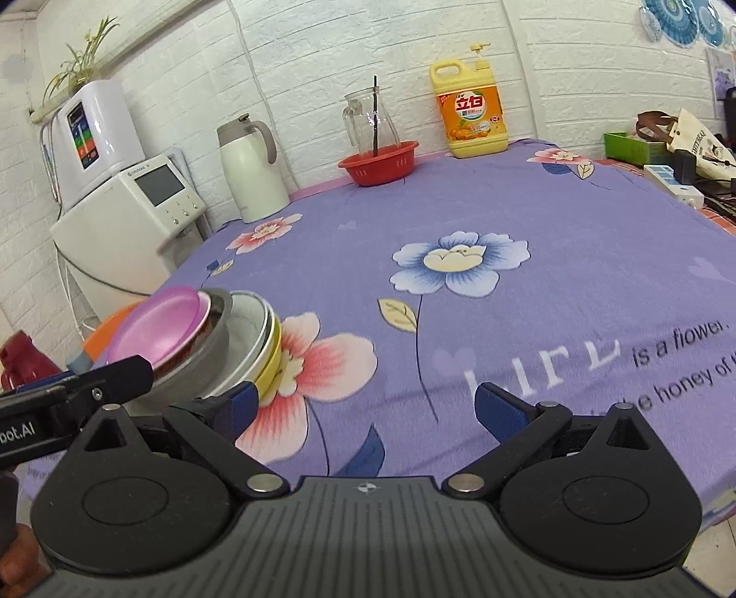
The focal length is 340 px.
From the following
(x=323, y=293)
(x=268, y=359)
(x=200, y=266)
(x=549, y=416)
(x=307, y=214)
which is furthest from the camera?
(x=307, y=214)

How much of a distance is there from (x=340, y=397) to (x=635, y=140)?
88.1cm

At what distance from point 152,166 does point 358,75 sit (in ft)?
1.873

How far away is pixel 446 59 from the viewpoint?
66.5cm

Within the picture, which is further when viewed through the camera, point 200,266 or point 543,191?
point 200,266

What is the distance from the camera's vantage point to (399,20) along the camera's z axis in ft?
2.024

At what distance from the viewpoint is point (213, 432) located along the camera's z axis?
71 millimetres

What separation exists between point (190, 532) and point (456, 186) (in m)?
0.558

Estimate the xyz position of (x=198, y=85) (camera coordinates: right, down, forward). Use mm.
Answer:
(-455, -570, 699)

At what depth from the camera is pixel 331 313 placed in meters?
0.311

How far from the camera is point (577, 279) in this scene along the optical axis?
0.240 m

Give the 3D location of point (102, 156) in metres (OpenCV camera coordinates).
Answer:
(-0.654, -0.350, 0.596)

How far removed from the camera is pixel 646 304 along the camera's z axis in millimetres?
188

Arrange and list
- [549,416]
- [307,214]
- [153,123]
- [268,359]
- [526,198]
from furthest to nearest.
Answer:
[153,123], [307,214], [526,198], [268,359], [549,416]

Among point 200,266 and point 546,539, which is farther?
point 200,266

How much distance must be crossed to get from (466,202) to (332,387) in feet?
1.111

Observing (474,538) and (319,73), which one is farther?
(319,73)

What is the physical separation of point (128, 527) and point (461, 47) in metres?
0.925

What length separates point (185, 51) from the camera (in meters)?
0.641

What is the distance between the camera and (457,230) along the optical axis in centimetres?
38.1

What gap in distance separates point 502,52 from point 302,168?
1.974ft

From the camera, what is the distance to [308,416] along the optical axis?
21.3cm

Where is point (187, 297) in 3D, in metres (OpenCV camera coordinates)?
(-0.152, -0.001, 0.260)
